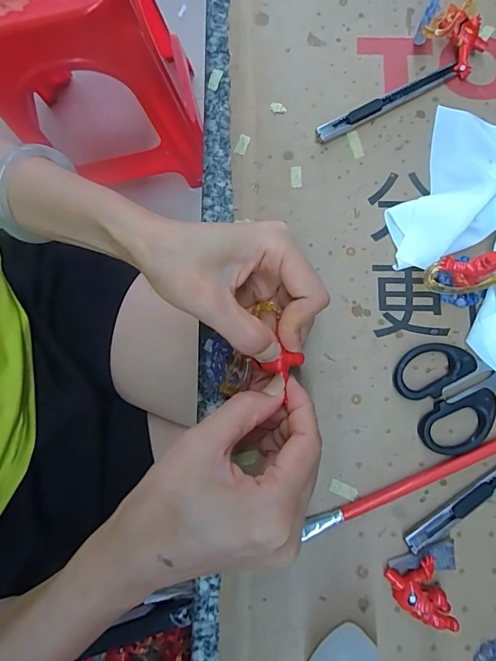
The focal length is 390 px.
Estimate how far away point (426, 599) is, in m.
0.220
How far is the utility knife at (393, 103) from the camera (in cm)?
28.6
